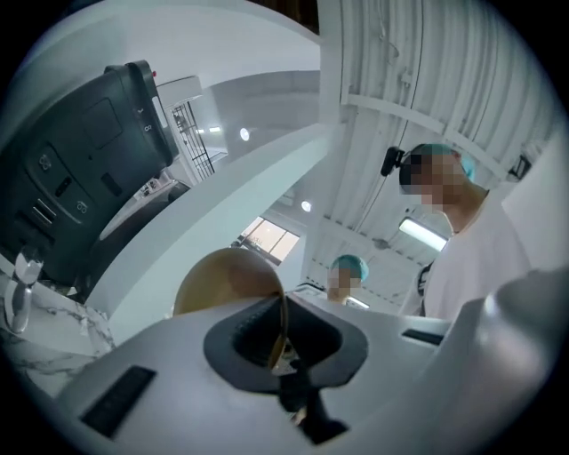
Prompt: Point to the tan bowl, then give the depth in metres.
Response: (x=227, y=279), 0.13 metres

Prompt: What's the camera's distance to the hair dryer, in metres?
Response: no hair dryer visible

